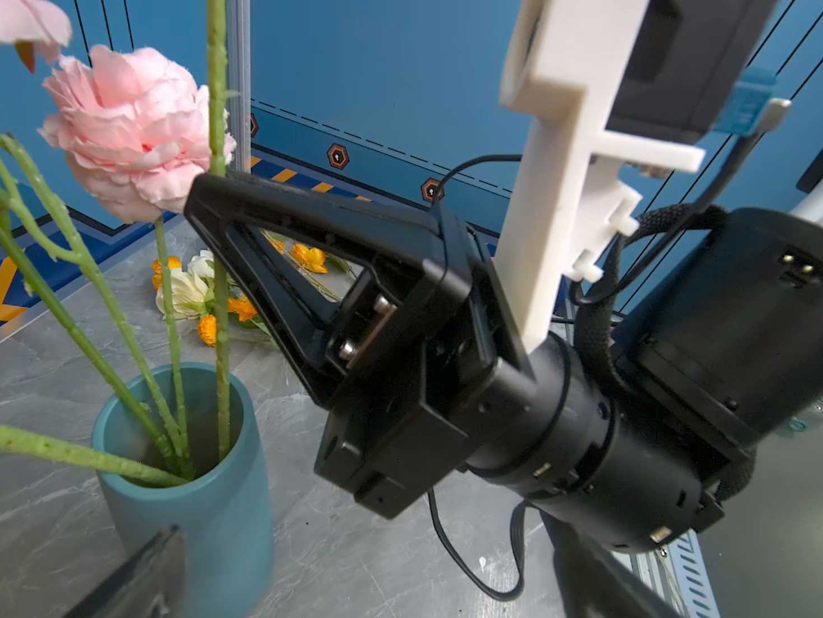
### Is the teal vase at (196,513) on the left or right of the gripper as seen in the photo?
left

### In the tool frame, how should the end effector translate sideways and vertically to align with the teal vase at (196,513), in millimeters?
left: 80 / down: 63

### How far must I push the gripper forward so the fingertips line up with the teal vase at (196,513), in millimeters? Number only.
62

